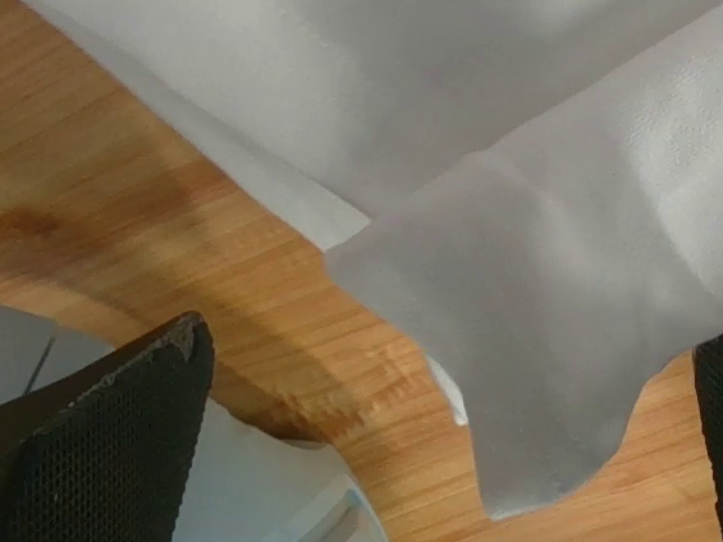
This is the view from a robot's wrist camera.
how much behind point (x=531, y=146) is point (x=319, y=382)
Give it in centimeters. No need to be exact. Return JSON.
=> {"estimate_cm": 7}
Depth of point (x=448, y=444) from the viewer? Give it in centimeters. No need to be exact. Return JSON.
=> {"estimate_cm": 23}
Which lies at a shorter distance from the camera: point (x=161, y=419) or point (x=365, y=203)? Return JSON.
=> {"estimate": "point (x=161, y=419)"}
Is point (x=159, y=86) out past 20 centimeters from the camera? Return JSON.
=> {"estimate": false}
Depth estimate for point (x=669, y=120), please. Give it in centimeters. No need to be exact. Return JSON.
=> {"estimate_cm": 14}
